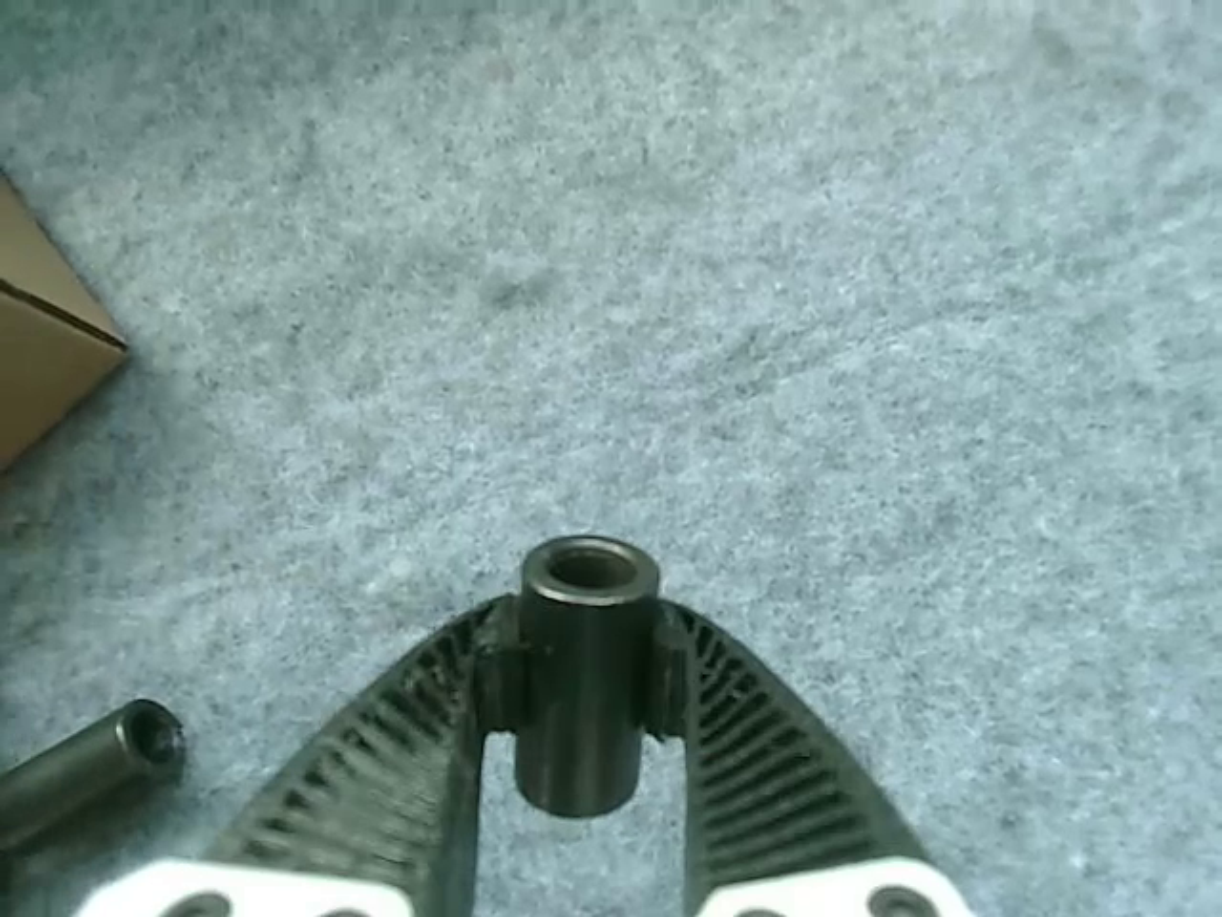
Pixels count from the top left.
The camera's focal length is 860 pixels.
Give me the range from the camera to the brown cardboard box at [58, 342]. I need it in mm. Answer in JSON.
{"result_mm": 188}
